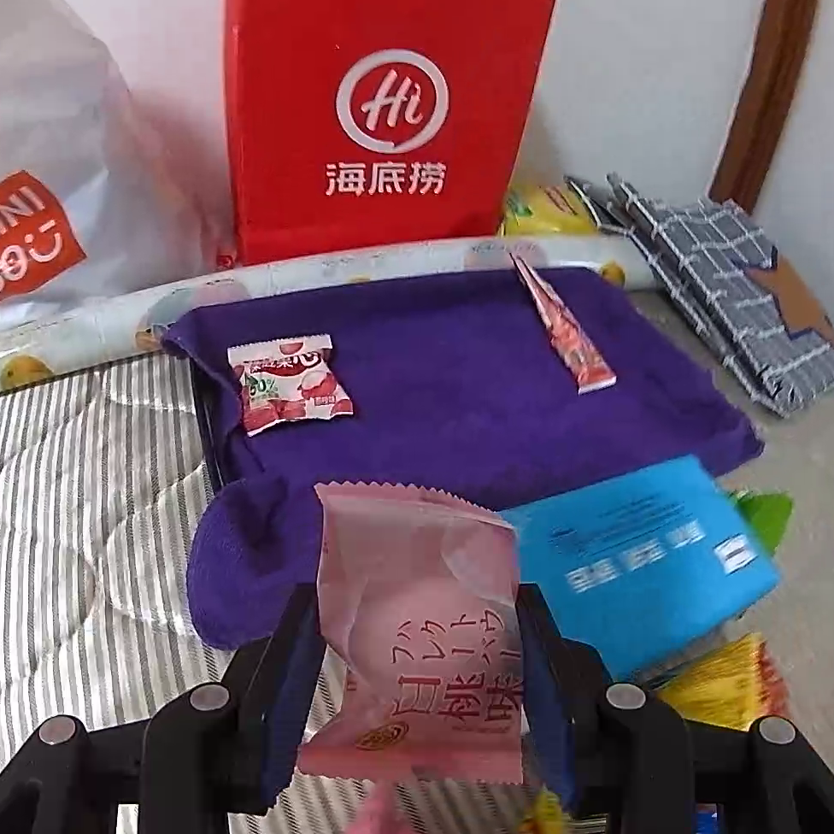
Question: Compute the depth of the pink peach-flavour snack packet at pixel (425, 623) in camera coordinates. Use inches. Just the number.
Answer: 4.0

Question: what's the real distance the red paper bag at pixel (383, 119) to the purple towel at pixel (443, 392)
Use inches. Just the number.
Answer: 8.2

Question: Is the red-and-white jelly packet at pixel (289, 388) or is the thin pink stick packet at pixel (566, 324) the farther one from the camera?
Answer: thin pink stick packet

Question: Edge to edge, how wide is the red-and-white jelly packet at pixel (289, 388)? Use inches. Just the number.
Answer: 2.2

